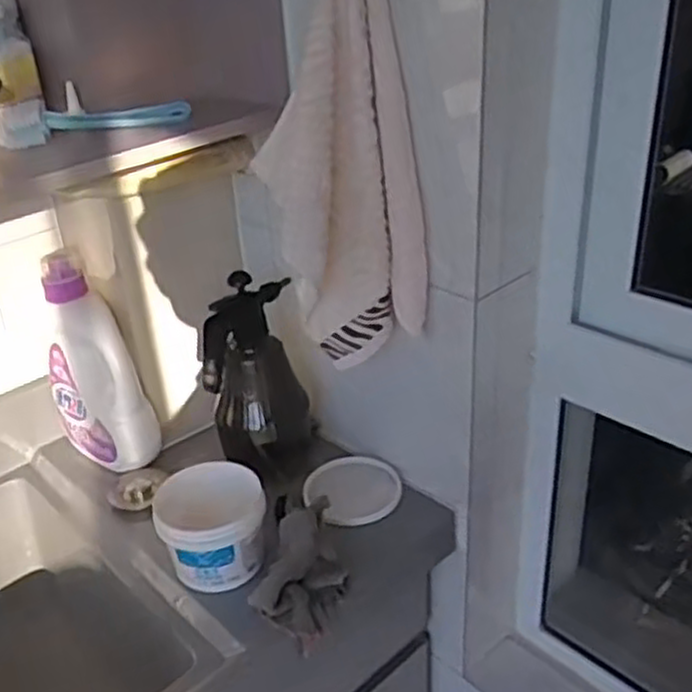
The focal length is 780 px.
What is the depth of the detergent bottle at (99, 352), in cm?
108.3
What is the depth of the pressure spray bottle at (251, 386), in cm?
103.9
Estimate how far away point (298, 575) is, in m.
0.819
